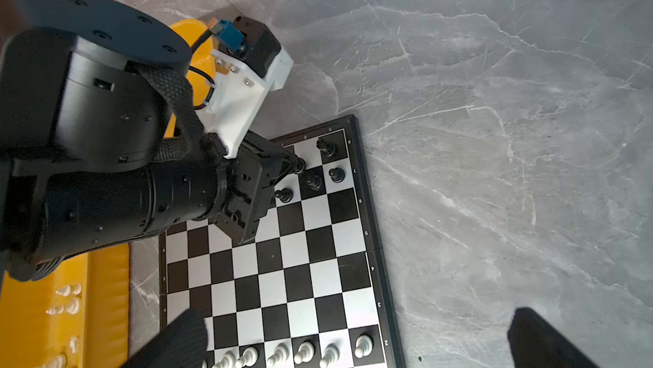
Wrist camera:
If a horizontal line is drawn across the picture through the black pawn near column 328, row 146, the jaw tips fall below it.
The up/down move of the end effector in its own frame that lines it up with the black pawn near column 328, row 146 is 7.6cm down.
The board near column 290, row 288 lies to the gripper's left.
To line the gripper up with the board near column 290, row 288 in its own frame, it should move 6.8cm left and 19.5cm down.
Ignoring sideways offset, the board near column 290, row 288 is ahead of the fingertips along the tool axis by 17.6cm.
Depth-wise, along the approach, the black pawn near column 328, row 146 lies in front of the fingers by 25.6cm.
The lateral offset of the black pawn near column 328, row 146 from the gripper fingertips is 2.9cm left.
